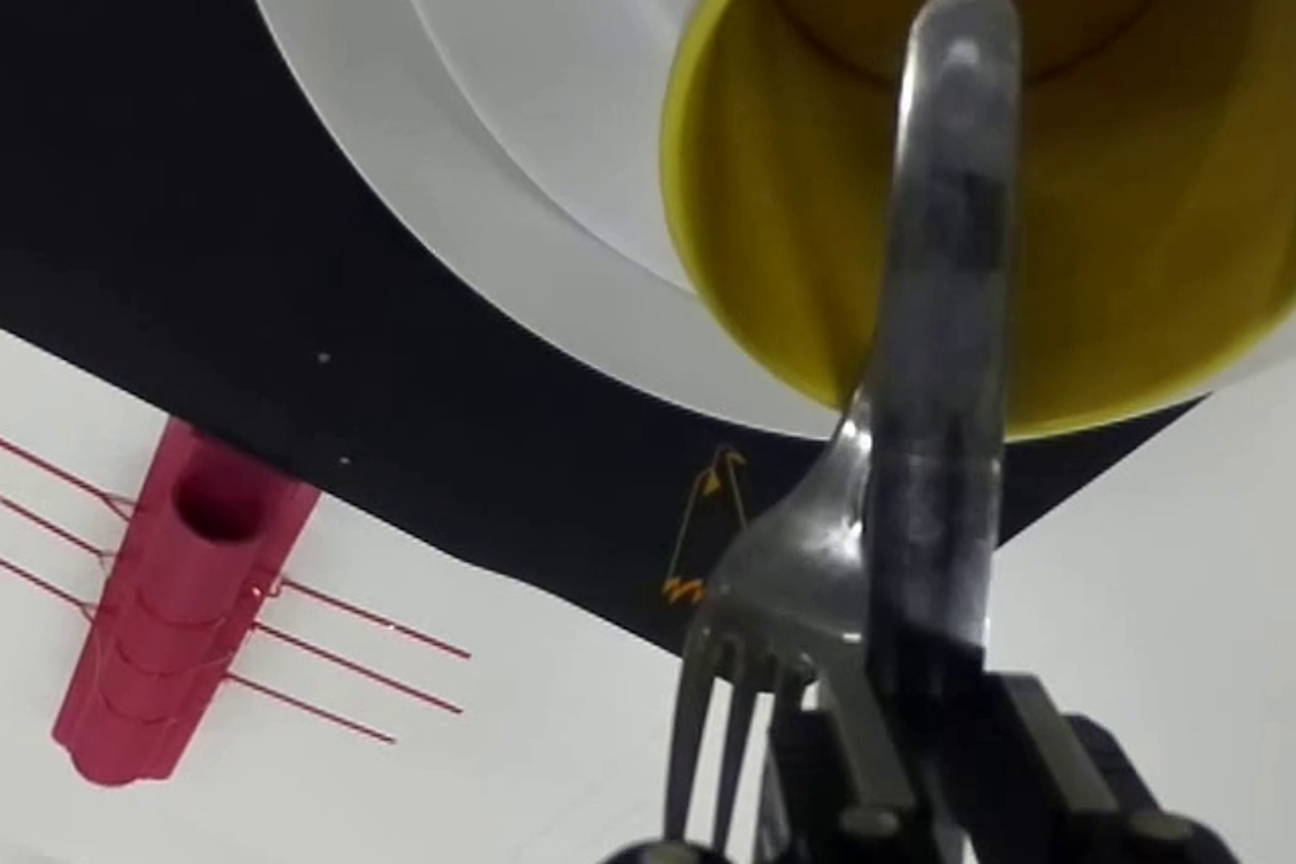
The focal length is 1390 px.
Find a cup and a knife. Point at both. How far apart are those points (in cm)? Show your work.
Cup: at (1179, 213), depth ≈ 19.7 cm
Knife: at (952, 276), depth ≈ 15.6 cm
Gap in the image plane ≈ 4.5 cm
Depth gap = 19.7 − 15.6 = 4.1 cm
Distance = √(gap in the image plane² + depth gap²) = √(4.5² + 4.1²) = 6.1 cm
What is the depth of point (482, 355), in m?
0.336
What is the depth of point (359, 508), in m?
0.385
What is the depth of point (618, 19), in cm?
24.7
